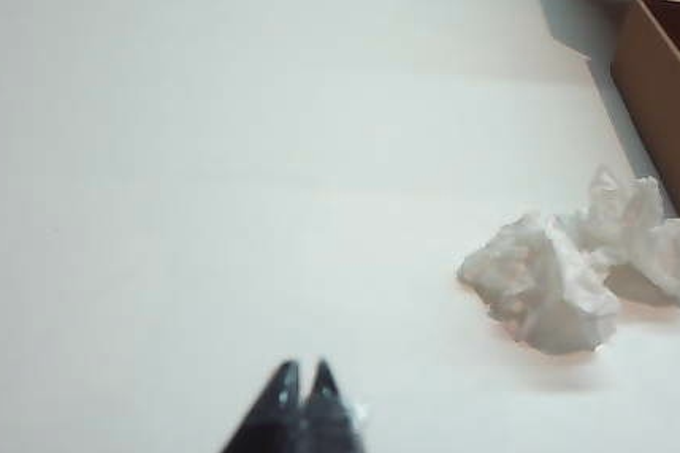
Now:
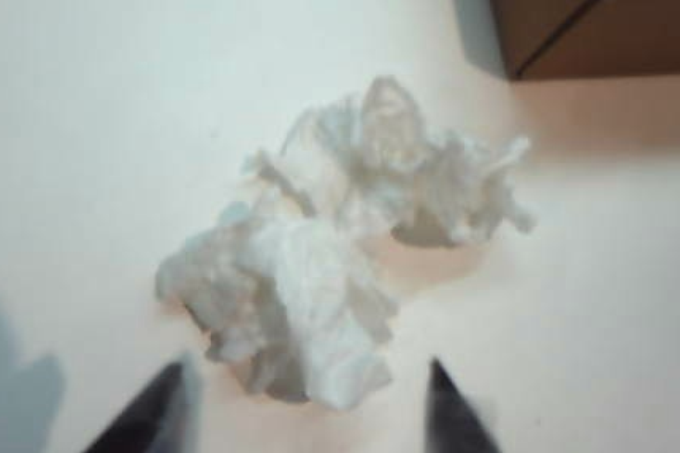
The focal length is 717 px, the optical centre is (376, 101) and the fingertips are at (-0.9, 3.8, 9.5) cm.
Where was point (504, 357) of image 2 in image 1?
out of view
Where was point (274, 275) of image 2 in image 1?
[543, 236]
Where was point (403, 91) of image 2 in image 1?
[614, 179]
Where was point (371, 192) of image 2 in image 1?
[595, 250]
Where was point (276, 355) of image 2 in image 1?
[538, 303]
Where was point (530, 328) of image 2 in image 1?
out of view
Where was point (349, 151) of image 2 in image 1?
[578, 233]
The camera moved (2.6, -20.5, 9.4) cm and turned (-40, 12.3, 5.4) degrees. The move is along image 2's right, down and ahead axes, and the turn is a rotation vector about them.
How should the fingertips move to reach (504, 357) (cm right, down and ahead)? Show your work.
Same point in image 1: out of view, so can't triangulate
Depth ≈ 22.7 cm
Right of the camera = (x - centre x) * depth / focal length = (504 - 376) * 22.7 / 717 = 4.1 cm
Down from the camera = (y - centre y) * depth / focal length = (357 - 101) * 22.7 / 717 = 8.1 cm
Offset = (right, down, depth) - fingertips = (4.1, 8.1, 22.7) - (-0.9, 3.8, 9.5) = (5.0, 4.3, 13.2) cm
Between the fingers? no
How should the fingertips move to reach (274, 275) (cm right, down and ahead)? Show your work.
Same point in image 1: (543, 236)
Lens distortion: small
Corrected for the turn = (543, 236) rotated by (40, -12.3, -5.4) degrees = (378, -311)
Parallax in y = -311 - 275 = -586 px
Pixels from centre = -311 - 101 = -412 px
Depth = (focal length * move down - pixels from centre * move ahead) / parallax = (717 * (-20.5) - (-412) * 9.4) / (-586) = (-14698.5 - (-3872.8)) / (-586) = -10825.7 / (-586) = 18.5 cm
Right of the camera = (x - centre x) * depth / focal length = (274 - 376) * 18.5 / 717 = -2.6 cm
Down from the camera = (y - centre y) * depth / focal length = (275 - 101) * 18.5 / 717 = 4.5 cm
Offset = (right, down, depth) - fingertips = (-2.6, 4.5, 18.5) - (-0.9, 3.8, 9.5) = (-1.7, 0.7, 9.0) cm
Between the fingers? no
